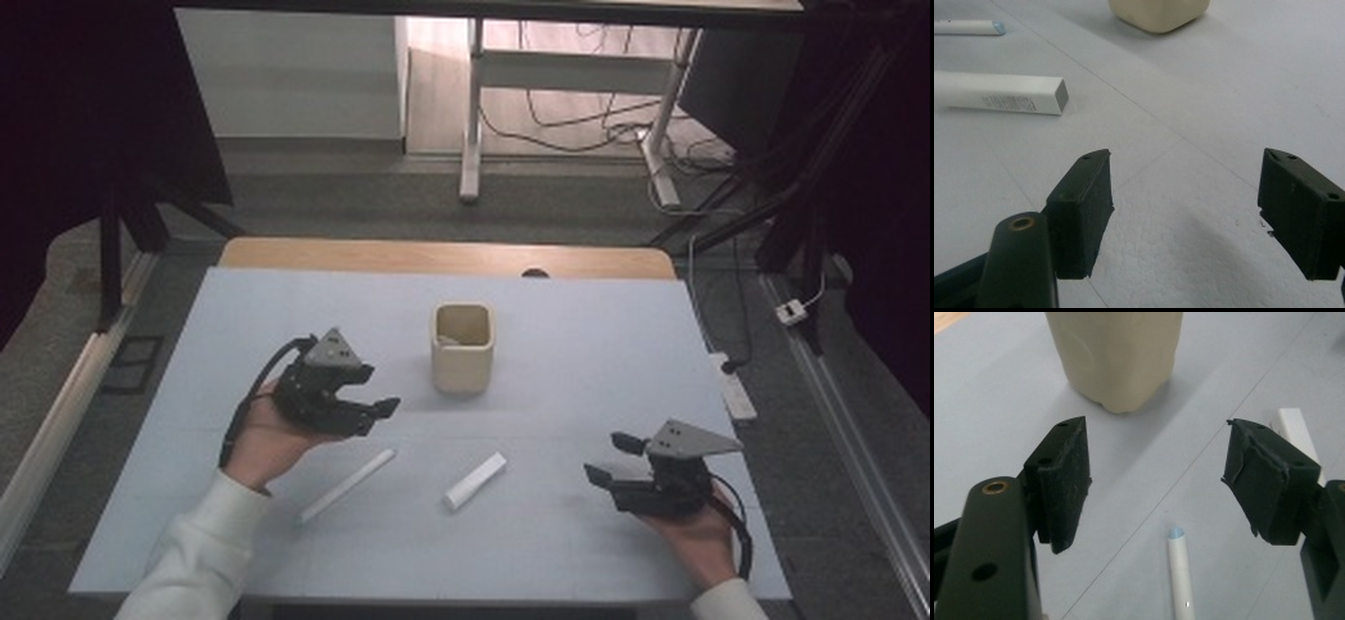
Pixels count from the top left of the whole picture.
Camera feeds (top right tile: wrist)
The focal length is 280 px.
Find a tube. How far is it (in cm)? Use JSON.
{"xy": [994, 93], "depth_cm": 18.0}
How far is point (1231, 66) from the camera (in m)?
0.22
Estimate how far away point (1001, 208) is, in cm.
14.7
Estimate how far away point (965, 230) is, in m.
0.14
